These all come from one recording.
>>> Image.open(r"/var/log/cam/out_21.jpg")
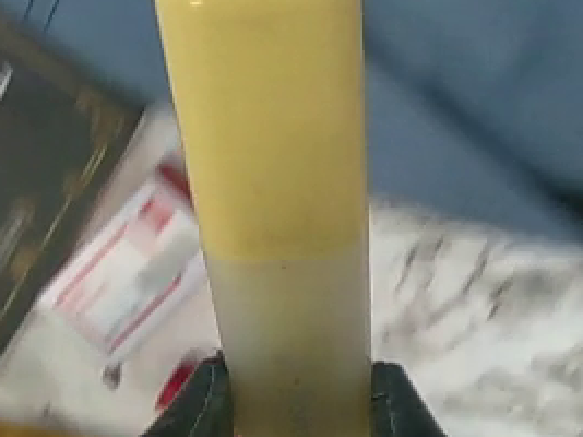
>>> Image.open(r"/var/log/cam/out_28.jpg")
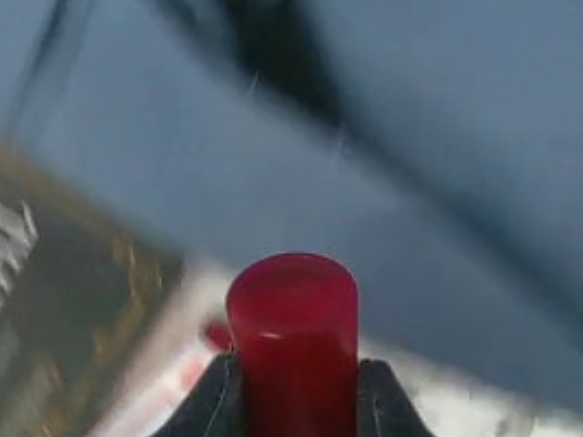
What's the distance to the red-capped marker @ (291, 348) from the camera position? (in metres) 0.124 meters
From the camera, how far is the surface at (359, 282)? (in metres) 0.171 meters
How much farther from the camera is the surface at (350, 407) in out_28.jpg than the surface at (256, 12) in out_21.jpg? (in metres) 0.031 meters
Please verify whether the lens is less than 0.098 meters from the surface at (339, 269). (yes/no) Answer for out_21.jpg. No
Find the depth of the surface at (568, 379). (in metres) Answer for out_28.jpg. 0.151 meters
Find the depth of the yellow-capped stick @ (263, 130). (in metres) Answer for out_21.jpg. 0.112 meters
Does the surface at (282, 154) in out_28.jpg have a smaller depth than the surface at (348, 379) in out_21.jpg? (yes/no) No
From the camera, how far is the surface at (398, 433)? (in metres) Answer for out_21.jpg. 0.104 meters
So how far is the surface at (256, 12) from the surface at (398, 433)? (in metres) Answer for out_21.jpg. 0.054 meters
